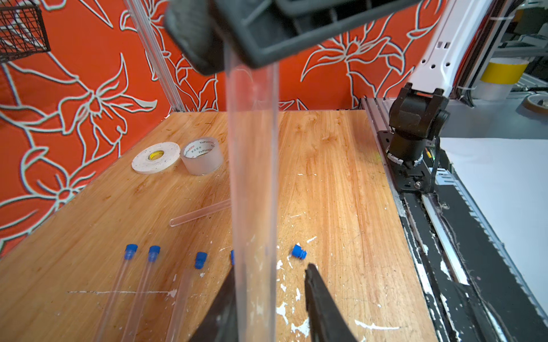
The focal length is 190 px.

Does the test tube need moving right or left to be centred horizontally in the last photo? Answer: Right
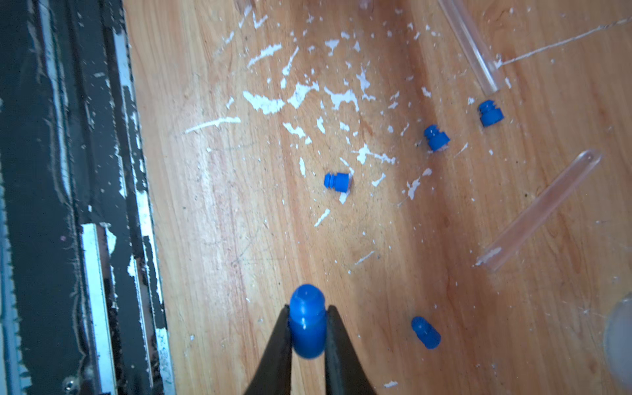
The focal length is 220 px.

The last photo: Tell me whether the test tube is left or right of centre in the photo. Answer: Right
